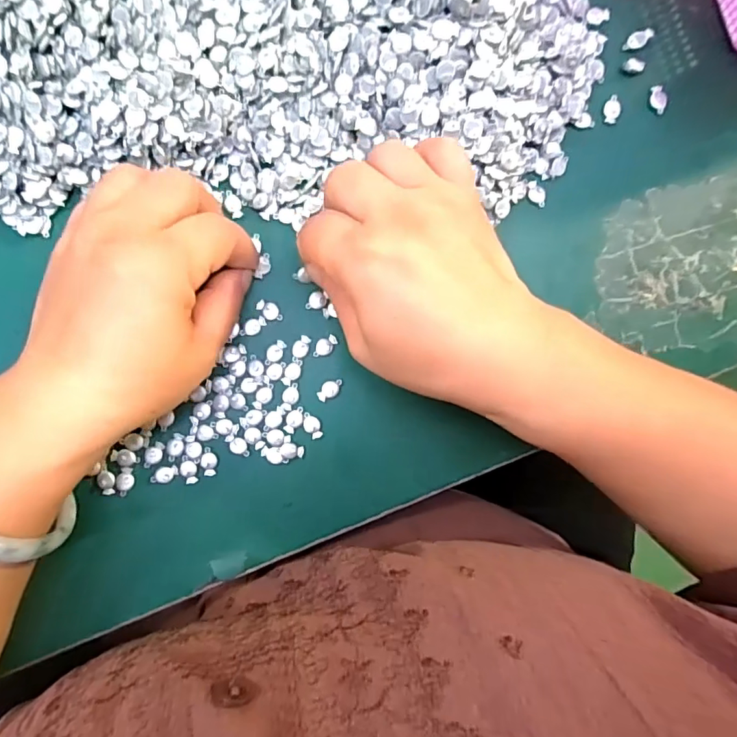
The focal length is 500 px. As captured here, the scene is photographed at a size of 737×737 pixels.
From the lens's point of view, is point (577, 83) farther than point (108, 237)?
Yes

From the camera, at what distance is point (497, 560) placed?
0.659 feet

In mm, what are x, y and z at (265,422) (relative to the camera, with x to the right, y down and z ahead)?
(-53, 28, 251)

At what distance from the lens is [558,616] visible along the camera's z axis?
0.558 feet

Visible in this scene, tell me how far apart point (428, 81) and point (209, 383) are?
0.177m

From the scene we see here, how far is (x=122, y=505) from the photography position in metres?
0.241

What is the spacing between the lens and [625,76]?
281mm

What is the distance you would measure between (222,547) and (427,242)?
17.7 centimetres

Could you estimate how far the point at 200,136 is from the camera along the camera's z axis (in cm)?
24.0

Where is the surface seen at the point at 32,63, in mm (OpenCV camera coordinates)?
(-149, -134, 216)

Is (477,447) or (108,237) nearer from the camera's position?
(108,237)

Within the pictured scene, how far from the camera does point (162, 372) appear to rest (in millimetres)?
191

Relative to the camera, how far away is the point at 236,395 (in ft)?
0.819

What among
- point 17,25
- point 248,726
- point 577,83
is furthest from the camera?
point 577,83

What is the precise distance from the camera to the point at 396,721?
147 mm

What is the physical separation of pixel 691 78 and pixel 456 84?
0.138 meters

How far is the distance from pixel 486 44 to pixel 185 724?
0.965 ft

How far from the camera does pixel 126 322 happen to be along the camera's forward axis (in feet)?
0.580

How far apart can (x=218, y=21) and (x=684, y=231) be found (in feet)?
0.841

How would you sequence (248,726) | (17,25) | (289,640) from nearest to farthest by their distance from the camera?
(248,726)
(289,640)
(17,25)

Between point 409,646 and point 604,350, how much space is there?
0.451ft

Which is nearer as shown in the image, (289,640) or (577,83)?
(289,640)

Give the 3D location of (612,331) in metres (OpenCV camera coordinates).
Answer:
(0.128, -0.019, 0.278)
